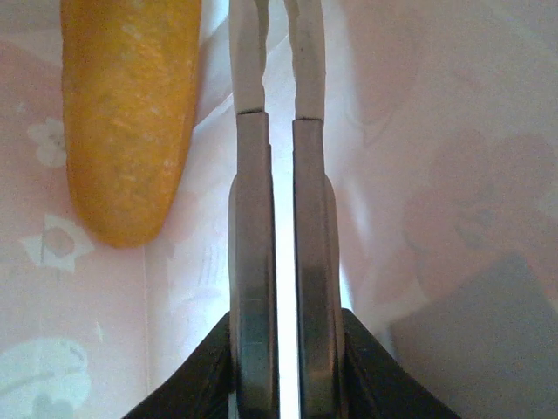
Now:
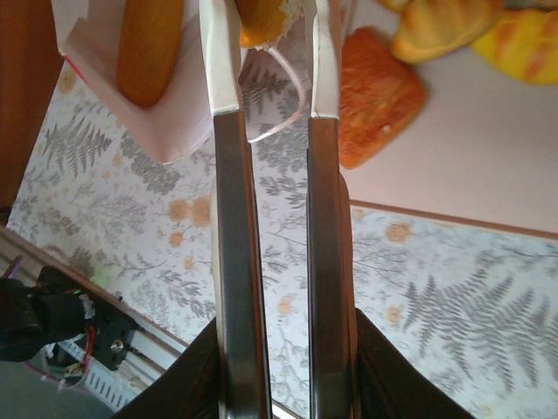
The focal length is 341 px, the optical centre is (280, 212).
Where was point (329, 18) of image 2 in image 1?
moved
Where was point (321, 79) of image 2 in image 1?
moved
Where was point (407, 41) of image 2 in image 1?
out of view
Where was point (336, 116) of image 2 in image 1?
moved
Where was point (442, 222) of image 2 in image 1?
out of view
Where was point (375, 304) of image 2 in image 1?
out of view
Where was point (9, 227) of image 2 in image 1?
out of view
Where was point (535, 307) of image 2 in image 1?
out of view
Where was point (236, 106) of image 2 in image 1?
moved
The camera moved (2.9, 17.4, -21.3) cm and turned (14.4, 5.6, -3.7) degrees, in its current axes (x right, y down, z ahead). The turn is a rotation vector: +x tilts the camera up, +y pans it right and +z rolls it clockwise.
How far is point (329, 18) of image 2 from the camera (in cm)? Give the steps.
In image 1: it moved, so can't triangulate
Depth ≈ 8.4 cm
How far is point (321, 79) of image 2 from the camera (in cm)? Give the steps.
In image 1: it moved, so can't triangulate
Depth ≈ 8.2 cm
